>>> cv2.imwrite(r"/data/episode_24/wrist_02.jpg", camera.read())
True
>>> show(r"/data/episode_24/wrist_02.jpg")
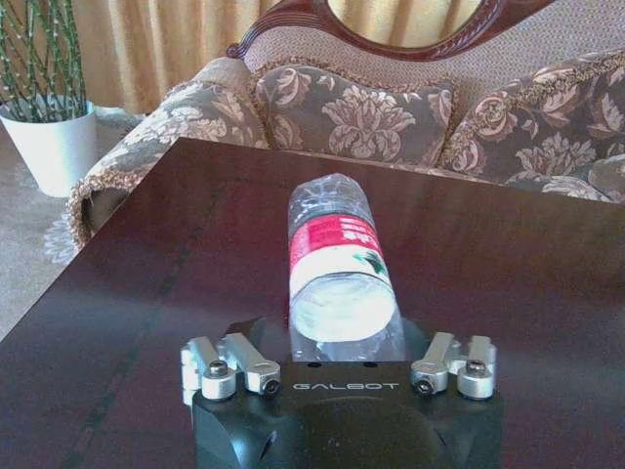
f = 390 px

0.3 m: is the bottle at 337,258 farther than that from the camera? No.
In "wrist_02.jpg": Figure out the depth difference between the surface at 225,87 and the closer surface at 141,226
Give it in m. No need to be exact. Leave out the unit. 0.88
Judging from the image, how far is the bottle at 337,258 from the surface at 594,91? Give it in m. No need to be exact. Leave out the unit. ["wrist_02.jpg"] 1.39
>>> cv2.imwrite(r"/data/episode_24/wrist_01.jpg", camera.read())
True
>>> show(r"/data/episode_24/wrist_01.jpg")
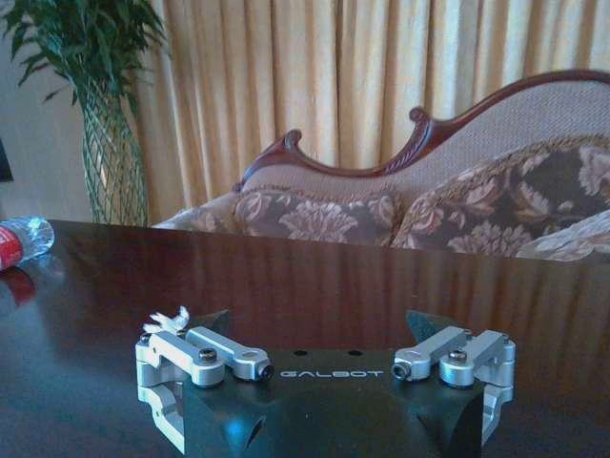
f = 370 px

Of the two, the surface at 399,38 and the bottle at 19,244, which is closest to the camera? bottle at 19,244
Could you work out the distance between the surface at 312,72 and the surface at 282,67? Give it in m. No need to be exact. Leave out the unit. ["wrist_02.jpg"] 0.10
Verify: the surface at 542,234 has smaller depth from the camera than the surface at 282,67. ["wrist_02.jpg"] Yes.
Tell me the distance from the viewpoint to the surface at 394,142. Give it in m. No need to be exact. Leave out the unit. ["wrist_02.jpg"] 1.32
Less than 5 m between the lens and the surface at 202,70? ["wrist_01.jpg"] Yes.
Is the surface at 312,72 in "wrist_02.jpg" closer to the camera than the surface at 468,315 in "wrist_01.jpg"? No.
